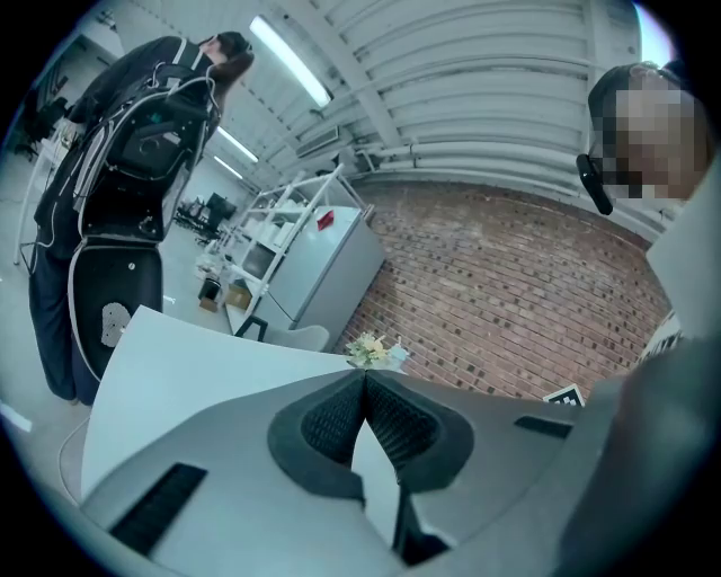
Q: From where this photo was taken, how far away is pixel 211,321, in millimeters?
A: Somewhere near 1421 millimeters.
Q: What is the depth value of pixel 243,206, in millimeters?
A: 3603 millimeters.
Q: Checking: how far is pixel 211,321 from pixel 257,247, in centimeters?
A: approx 102 centimeters
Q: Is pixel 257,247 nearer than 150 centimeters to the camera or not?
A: No.
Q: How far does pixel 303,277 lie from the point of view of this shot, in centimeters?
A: About 111 centimeters.
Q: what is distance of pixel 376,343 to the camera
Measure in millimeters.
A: I'd say 703 millimeters.
